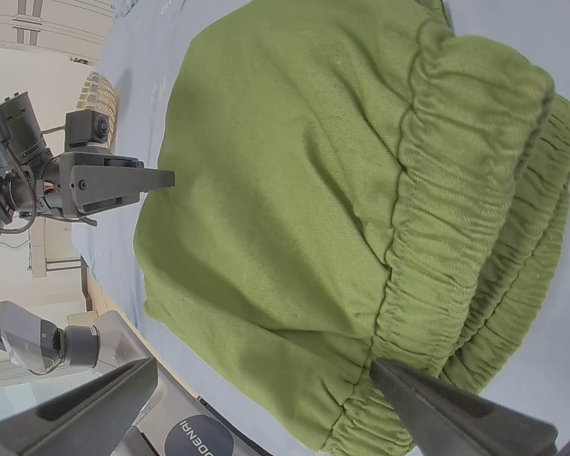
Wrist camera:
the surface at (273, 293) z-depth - 12.2 centimeters.
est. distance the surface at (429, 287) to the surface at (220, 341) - 11.5 centimeters.
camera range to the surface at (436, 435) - 4.8 centimeters.
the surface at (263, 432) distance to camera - 16.0 centimeters.
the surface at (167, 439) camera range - 18.0 centimeters.
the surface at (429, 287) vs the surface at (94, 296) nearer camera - The surface at (429, 287).
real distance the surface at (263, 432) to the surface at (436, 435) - 17.5 centimeters.
